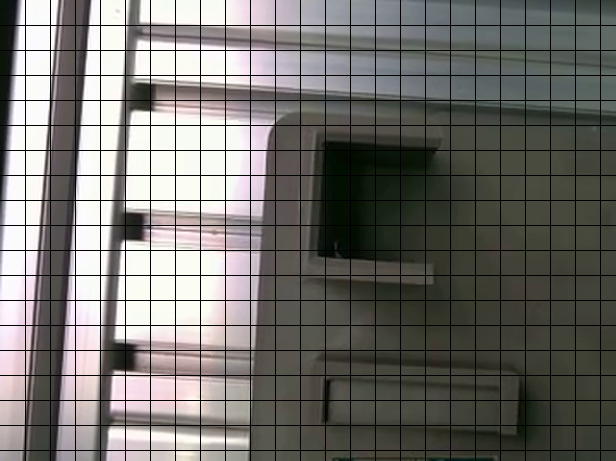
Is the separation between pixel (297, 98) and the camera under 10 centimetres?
No
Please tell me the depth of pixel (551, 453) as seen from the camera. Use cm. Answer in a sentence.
The camera is separated from pixel (551, 453) by 19.2 centimetres.
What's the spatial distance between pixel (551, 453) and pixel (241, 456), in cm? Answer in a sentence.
The distance of pixel (551, 453) from pixel (241, 456) is about 9.3 centimetres.
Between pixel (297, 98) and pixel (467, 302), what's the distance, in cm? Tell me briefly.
Straight-line distance, pixel (297, 98) to pixel (467, 302): 8.1 centimetres.
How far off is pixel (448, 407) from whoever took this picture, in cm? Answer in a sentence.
Pixel (448, 407) is at a depth of 18.6 centimetres.
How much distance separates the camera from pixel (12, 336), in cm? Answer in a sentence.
In camera coordinates, pixel (12, 336) has a depth of 21.4 centimetres.
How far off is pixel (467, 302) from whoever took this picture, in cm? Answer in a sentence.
From where the picture was taken, pixel (467, 302) is about 19.6 centimetres away.
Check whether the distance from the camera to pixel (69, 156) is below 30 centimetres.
Yes
